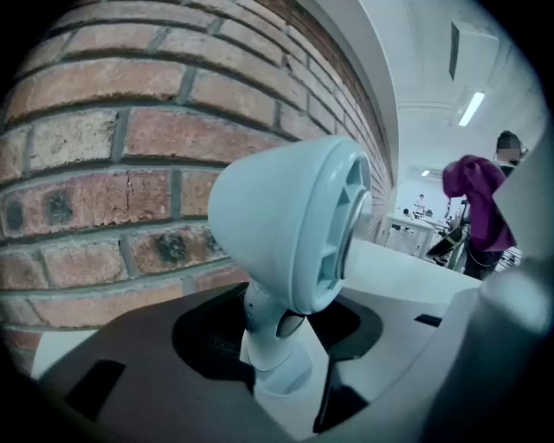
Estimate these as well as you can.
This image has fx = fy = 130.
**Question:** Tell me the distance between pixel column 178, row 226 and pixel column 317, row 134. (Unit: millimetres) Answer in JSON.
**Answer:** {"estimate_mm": 278}

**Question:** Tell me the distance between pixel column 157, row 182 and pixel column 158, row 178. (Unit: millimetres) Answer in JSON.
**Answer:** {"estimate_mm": 4}

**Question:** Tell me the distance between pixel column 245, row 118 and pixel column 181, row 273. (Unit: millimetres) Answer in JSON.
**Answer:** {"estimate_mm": 200}

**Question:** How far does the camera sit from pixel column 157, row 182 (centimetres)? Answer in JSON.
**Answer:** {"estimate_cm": 9.6}

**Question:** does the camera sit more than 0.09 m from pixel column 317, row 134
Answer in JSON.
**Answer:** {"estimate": true}

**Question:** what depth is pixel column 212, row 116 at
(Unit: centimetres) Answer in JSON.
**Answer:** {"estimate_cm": 10.9}

